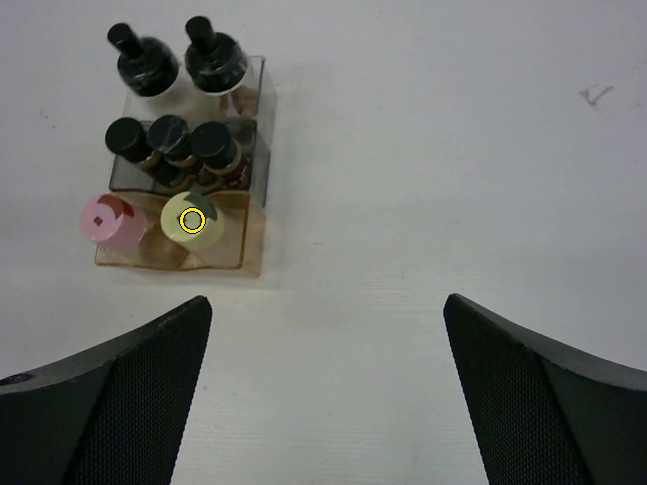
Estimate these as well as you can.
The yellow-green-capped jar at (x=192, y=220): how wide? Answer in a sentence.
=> The physical width of the yellow-green-capped jar at (x=192, y=220) comes out to 5.7 cm.
